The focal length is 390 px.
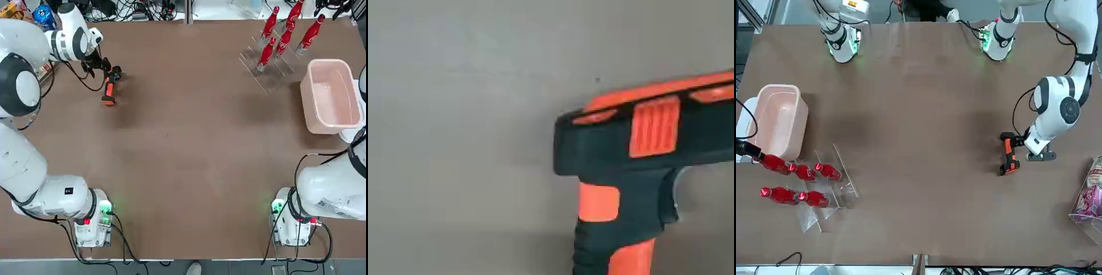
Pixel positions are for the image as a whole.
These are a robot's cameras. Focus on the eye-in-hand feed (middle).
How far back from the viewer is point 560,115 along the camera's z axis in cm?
23.6

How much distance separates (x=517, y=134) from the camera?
242 millimetres

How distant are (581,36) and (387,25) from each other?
0.113 metres

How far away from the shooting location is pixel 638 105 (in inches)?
7.28

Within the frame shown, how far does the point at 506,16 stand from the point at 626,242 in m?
0.145

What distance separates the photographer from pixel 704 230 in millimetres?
229

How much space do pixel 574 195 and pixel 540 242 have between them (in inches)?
1.52

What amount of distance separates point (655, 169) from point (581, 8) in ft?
0.341

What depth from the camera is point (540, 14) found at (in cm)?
23.3

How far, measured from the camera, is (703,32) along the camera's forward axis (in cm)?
21.8

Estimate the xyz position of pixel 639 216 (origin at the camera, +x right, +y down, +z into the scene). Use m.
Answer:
(0.046, 0.041, 0.196)

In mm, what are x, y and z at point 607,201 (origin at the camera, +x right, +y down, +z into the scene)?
(29, 33, 198)

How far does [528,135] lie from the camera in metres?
0.241

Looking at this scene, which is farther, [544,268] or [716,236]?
[544,268]

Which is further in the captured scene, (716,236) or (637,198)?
(716,236)

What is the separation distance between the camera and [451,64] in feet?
0.802

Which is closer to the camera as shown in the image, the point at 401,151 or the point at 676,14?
the point at 676,14

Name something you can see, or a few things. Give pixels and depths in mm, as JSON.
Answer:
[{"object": "scanner", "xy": [645, 224], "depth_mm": 196}]
